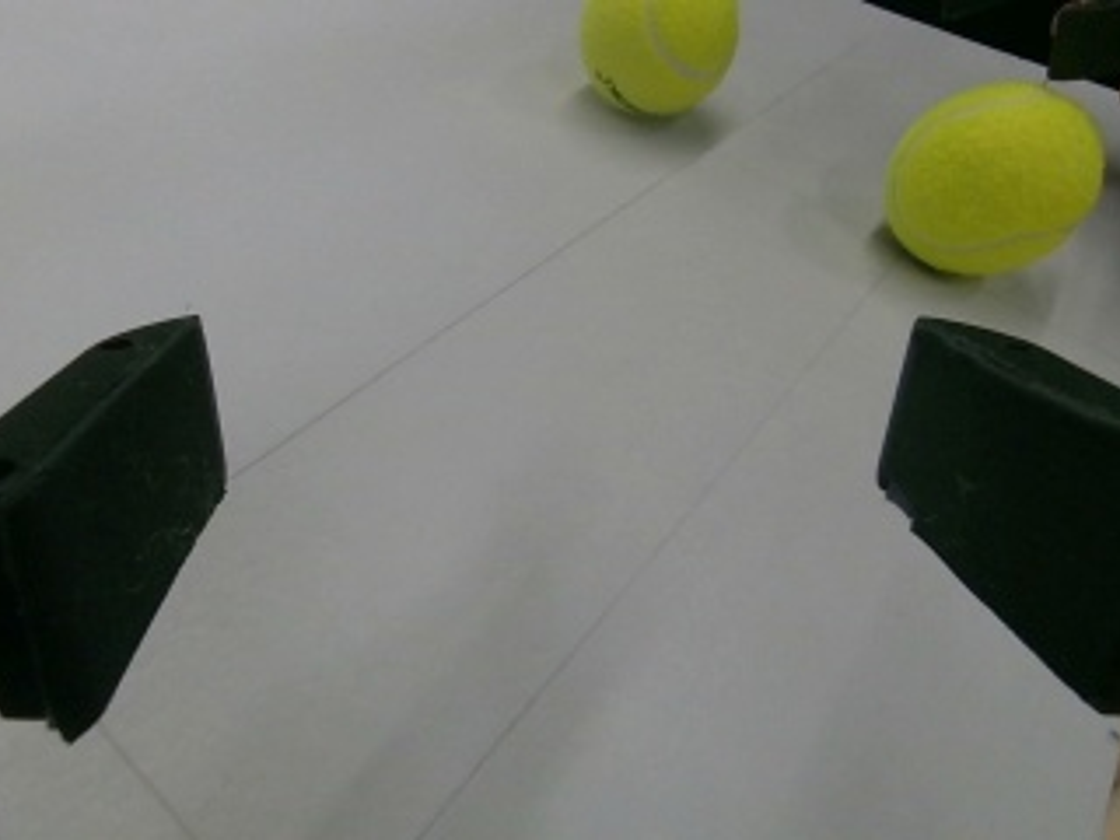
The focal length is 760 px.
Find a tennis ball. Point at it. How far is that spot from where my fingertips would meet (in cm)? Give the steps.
Where the fingertips would meet: at (537, 387), depth ≈ 10.8 cm
Tennis ball: at (1002, 159), depth ≈ 24.7 cm
Ahead = object depth - fingertip depth = 24.7 - 10.8 = 13.9 cm
Right of the fingertips ≈ 15.9 cm
Down from the fingertips ≈ -8.1 cm
Distance = √(ahead² + right² + down²) = √(13.9² + 15.9² + (-8.1)²) = 22.6 cm
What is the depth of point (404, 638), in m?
0.17
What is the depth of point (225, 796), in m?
0.14
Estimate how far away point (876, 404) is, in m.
0.24
